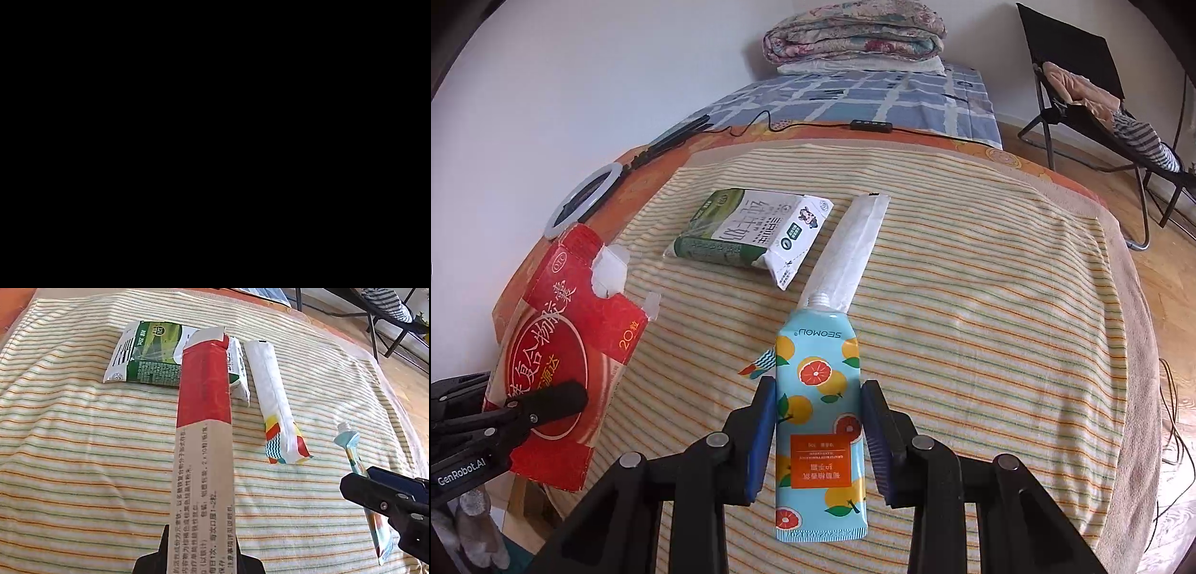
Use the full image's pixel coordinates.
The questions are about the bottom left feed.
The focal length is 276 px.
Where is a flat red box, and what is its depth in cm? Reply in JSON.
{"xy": [202, 505], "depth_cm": 6.8}
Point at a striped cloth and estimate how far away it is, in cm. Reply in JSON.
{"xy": [63, 469], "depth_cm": 19.3}
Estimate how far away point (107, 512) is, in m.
0.185
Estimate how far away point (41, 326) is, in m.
0.271
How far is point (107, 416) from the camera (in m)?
0.224
